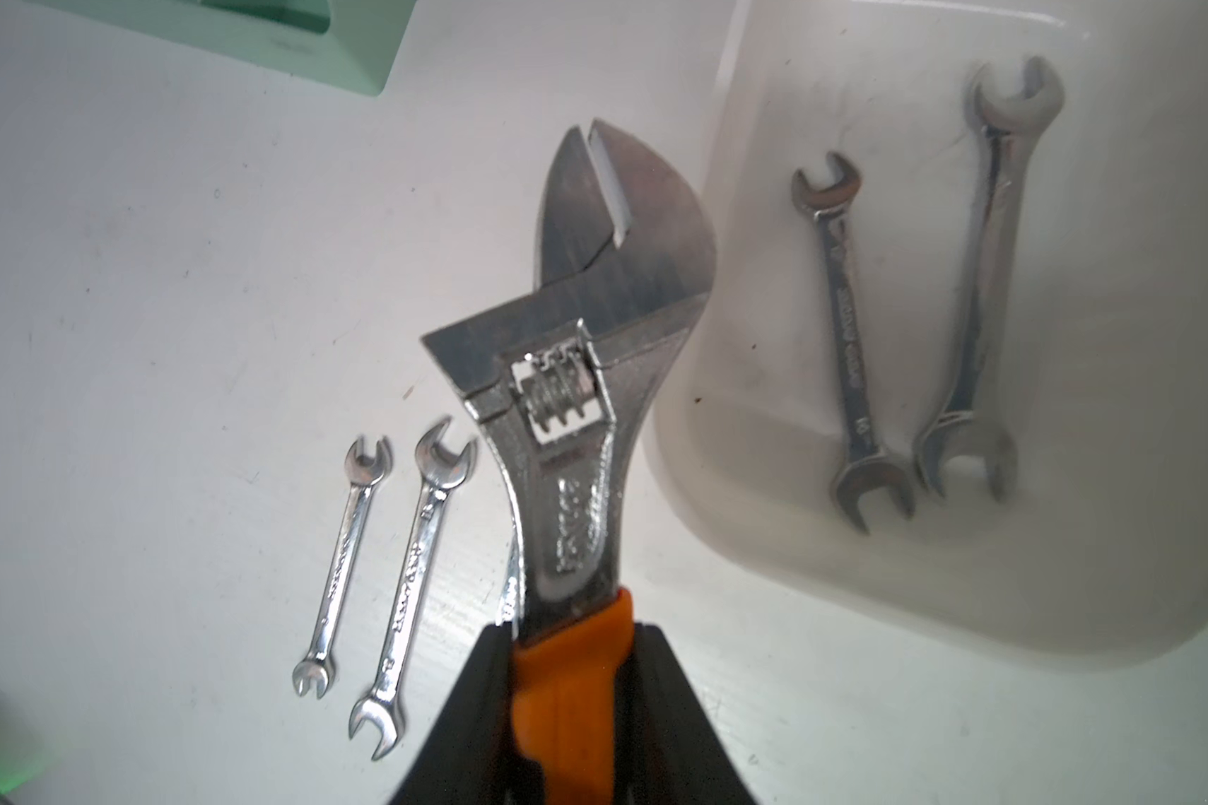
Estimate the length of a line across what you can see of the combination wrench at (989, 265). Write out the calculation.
Real span ≈ 13.8 cm
Endpoints: (966, 455), (1011, 98)
Span in pixels = √((1011 − 966)² + (455 − 98)²) = 360 px
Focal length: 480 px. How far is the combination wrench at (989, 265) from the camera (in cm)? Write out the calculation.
Distance = focal length × real span / span in pixels = 480 × 13.8 / 360 = 18.4 cm
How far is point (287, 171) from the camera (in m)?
0.27
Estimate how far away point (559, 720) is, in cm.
7.5
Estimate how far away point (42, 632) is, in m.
0.27
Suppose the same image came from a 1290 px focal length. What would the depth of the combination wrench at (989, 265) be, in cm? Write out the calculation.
Distance = focal length × real span / span in pixels = 1290 × 13.8 / 360 = 49.5 cm
